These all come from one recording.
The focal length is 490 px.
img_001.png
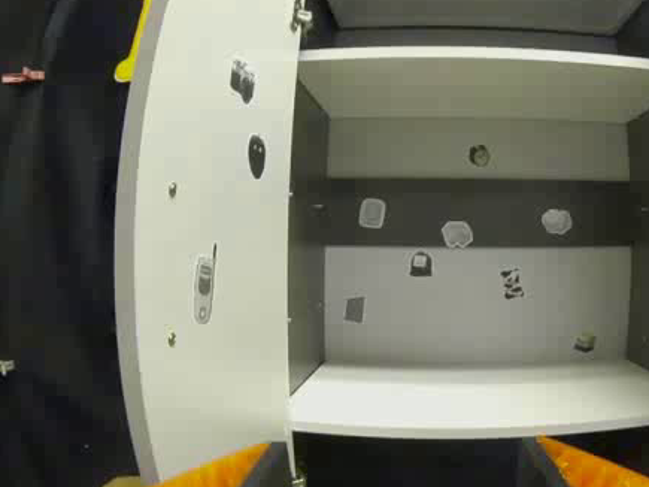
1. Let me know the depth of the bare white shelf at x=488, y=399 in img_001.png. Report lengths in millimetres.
511 mm
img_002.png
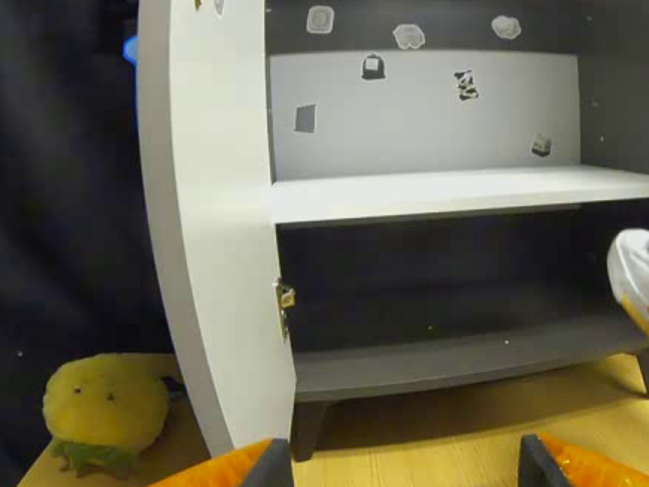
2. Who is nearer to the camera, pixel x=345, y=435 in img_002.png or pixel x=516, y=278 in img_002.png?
pixel x=345, y=435 in img_002.png
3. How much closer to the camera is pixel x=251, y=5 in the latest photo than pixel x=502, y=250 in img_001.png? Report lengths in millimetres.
358 mm
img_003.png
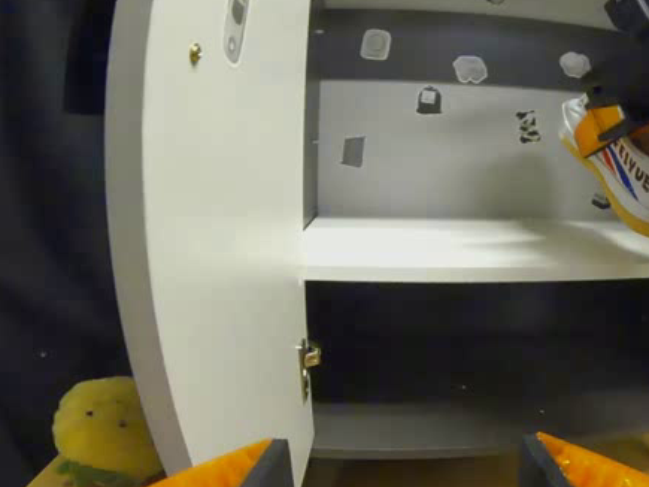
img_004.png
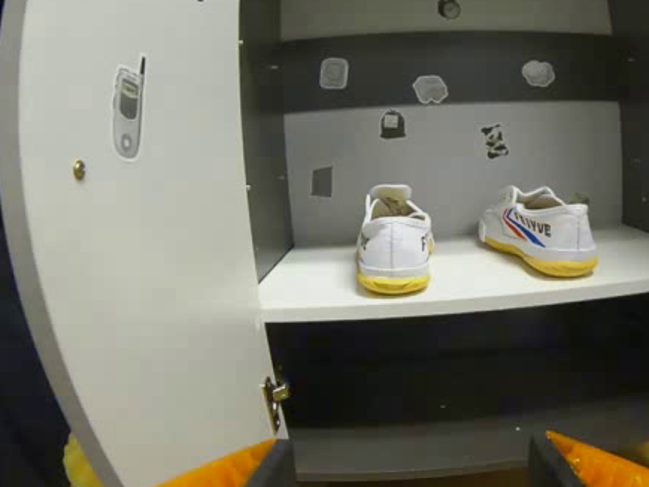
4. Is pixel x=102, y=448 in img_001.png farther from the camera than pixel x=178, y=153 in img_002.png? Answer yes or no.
yes
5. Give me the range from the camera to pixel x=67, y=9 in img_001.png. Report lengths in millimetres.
979 mm
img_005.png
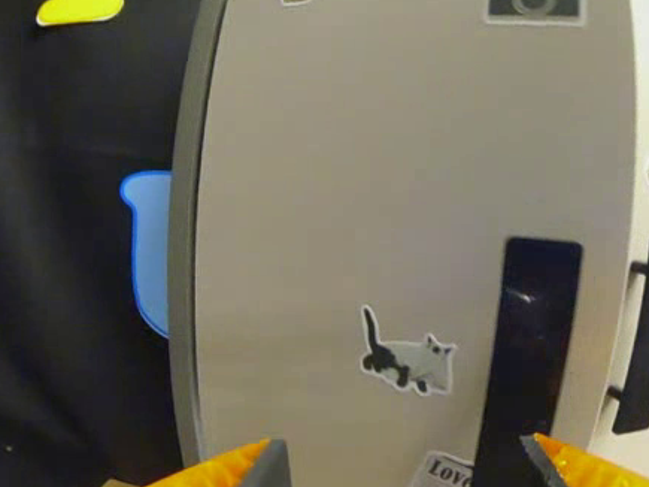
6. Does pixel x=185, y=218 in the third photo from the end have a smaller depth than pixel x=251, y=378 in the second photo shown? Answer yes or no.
yes
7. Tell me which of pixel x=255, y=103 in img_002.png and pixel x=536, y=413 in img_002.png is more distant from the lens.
pixel x=536, y=413 in img_002.png
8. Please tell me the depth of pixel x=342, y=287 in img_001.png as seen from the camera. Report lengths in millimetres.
731 mm
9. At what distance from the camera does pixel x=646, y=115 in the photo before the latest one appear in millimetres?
486 mm
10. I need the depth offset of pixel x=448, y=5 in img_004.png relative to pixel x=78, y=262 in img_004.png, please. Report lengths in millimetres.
396 mm
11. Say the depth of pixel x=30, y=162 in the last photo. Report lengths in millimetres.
692 mm
